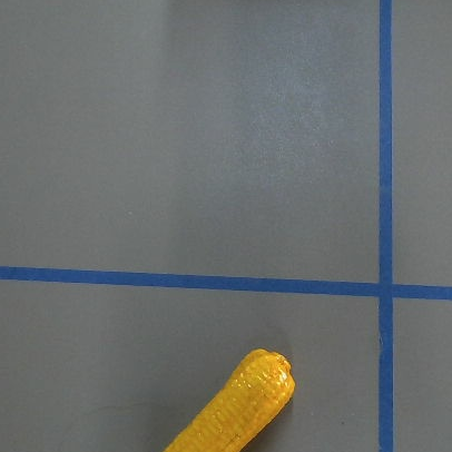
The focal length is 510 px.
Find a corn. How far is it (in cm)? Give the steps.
Pixel: (259, 389)
Opposite edges: (198, 414), (239, 450)
Span in the image = √((239 - 198)² + (450 - 414)²) = 55 px
Real span ≈ 3.4 cm
Distance = focal length × real span / span in the image = 510 × 3.4 / 55 = 31.5 cm
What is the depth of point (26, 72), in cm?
43.4
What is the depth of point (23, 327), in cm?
38.4
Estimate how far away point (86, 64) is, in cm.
43.3
